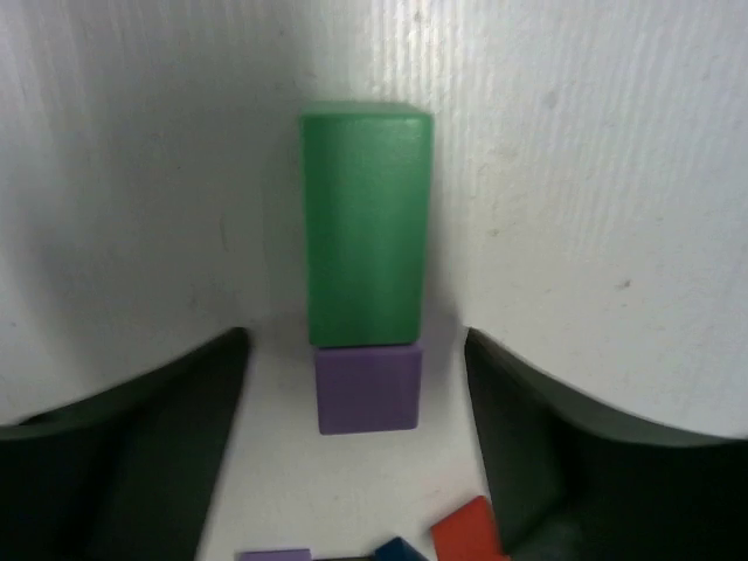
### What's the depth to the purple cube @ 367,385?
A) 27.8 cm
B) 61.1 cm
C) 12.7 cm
C) 12.7 cm

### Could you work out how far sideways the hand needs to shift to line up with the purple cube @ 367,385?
right by 0.5 cm

